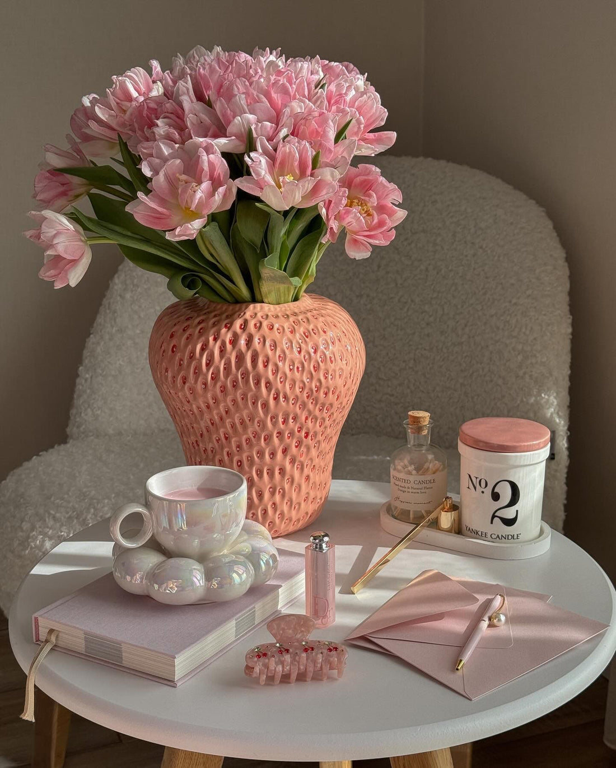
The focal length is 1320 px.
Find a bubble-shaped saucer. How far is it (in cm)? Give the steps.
Location: (194, 573)
Edges: (115, 578), (277, 560)
Size in the image = √((277 − 115)² + (578 − 560)²) = 163 px
True size ≈ 14.8 cm
Distance = focal length × true size / size in the image = 1320 × 14.8 / 163 = 119.9 cm
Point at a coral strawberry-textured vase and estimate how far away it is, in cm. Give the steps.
Location: (260, 395)
Edges: (203, 299), (320, 511)
Size in the image = √((320 − 203)² + (511 − 299)²) = 242 px
True size ≈ 24.6 cm
Distance = focal length × true size / size in the image = 1320 × 24.6 / 242 = 134.2 cm
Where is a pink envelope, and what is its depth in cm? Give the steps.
Location: (450, 626)
Edges: (355, 628), (602, 631)
Size in the image = √((602 − 355)² + (631 − 628)²) = 247 px
True size ≈ 22.2 cm
Distance = focal length × true size / size in the image = 1320 × 22.2 / 247 = 118.6 cm
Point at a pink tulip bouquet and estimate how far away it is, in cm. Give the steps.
Location: (219, 176)
Edges: (37, 198), (391, 145)
Size in the image = √((391 − 37)² + (198 − 145)²) = 358 px
True size ≈ 34.6 cm
Distance = focal length × true size / size in the image = 1320 × 34.6 / 358 = 127.6 cm
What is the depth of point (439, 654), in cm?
115.9
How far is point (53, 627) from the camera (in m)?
1.17
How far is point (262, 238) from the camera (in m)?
1.30
